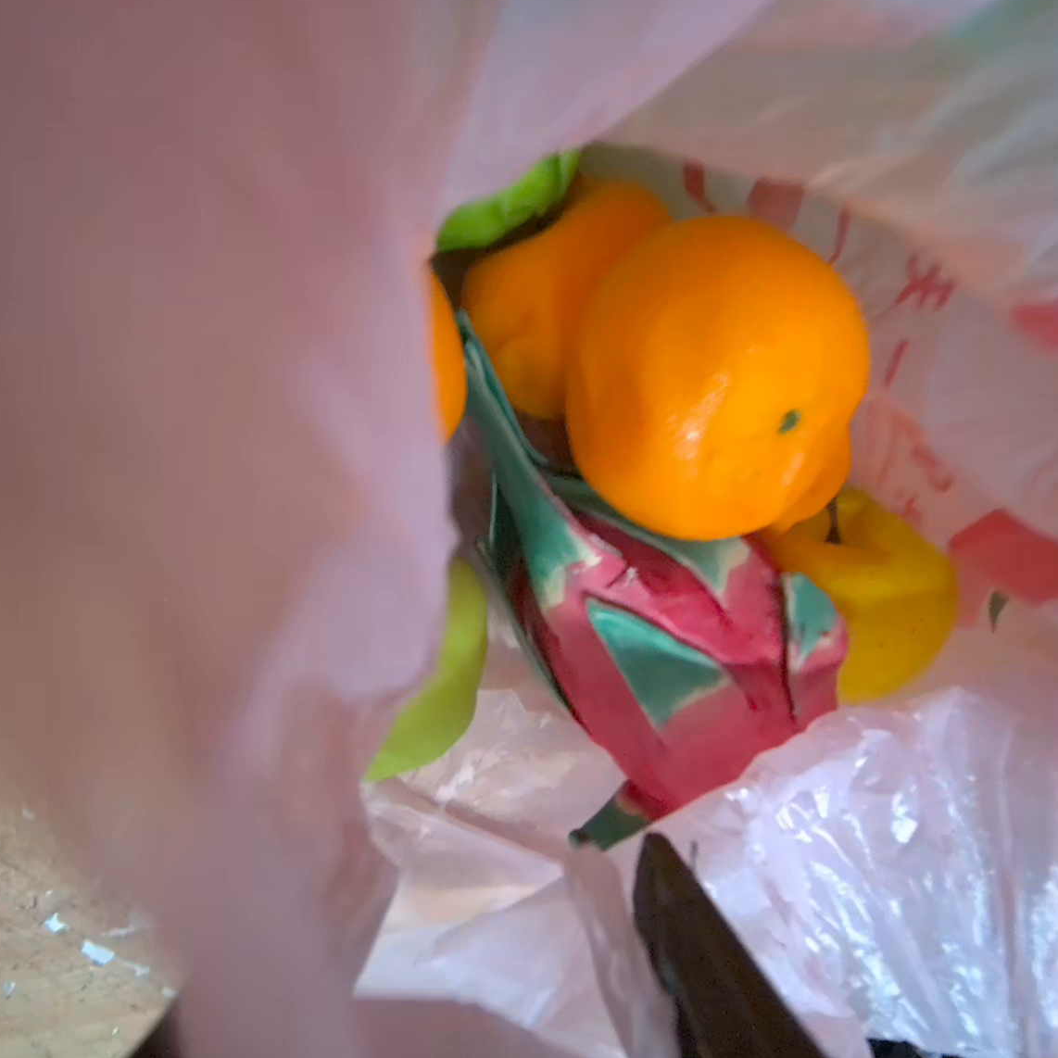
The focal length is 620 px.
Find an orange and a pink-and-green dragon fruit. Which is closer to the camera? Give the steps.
Orange: at (716, 385), depth ~ 13.3 cm
Pink-and-green dragon fruit: at (686, 644), depth ~ 16.6 cm
Compare the depths: 13.3 < 16.6
Closer: orange
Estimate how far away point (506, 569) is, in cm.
18.0
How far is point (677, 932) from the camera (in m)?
0.075
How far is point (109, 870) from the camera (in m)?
0.205
